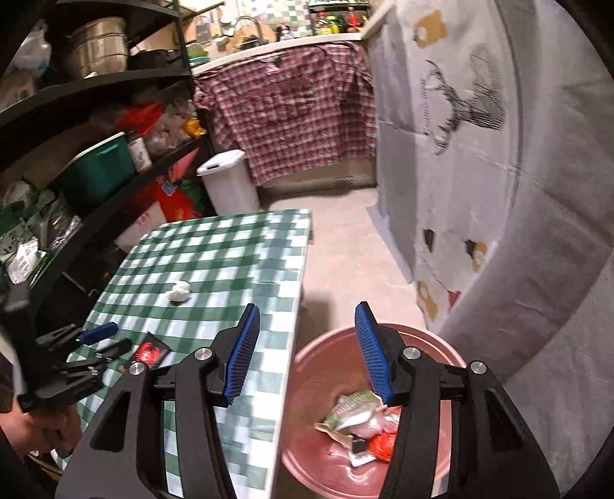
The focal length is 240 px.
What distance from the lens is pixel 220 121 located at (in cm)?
96.9

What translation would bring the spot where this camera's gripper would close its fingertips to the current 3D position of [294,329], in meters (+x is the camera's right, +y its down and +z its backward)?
(-0.016, 0.063, -0.162)

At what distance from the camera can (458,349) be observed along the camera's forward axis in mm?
266

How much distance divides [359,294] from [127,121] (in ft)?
3.274

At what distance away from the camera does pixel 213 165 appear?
90.4 cm

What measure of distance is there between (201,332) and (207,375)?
268 millimetres

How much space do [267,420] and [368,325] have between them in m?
0.186

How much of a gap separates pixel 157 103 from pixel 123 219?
485 mm

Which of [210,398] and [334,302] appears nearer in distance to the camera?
[210,398]

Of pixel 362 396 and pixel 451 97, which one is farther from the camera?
pixel 362 396

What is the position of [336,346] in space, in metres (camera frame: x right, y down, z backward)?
(0.043, 0.135, -0.316)

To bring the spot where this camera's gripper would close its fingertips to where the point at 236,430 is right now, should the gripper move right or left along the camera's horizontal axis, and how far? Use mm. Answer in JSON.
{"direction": "left", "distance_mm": 75}

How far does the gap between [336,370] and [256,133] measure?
103.9 centimetres

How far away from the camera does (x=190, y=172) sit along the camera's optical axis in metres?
0.998

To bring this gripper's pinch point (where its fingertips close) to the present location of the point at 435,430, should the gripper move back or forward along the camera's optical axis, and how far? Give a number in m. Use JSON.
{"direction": "back", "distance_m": 0.087}

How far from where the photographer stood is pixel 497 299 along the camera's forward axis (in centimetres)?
19.7

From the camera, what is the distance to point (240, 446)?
0.173 meters

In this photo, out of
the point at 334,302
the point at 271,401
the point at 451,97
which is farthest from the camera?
the point at 334,302

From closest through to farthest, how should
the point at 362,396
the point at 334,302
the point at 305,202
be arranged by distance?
the point at 362,396, the point at 334,302, the point at 305,202

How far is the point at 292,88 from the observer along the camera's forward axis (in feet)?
2.856

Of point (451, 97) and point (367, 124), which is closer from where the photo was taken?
point (451, 97)

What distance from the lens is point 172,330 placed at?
30.6 centimetres

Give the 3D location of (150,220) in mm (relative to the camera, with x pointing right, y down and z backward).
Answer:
(-539, -109, -680)

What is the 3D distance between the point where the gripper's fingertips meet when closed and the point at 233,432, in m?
0.182

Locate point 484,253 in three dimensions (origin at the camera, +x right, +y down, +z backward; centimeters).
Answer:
(28.1, 0.3, -29.6)

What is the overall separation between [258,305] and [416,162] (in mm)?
465

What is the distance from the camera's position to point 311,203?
1.198 m
